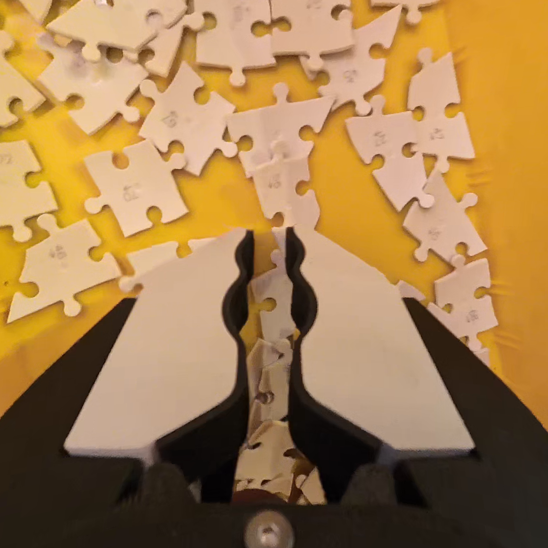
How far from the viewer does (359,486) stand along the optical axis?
0.191 ft

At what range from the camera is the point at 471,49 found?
0.461 ft

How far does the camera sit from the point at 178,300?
9.4 cm

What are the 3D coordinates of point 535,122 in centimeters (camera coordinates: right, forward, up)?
(8.4, 12.6, 4.9)

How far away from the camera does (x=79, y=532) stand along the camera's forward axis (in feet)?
0.17

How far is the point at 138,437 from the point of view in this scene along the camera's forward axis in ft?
0.21

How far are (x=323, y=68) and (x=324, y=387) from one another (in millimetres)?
118

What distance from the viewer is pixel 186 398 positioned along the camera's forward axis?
0.233 feet

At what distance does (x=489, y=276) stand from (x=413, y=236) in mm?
38

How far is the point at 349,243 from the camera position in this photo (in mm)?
154

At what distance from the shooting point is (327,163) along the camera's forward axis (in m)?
0.15

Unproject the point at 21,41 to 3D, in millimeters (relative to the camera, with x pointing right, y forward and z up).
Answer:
(-82, 126, 76)

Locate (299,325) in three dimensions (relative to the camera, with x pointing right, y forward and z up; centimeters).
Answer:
(0.7, 10.8, -1.4)

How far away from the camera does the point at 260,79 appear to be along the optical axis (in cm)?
14.0

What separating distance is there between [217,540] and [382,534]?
0.067ft
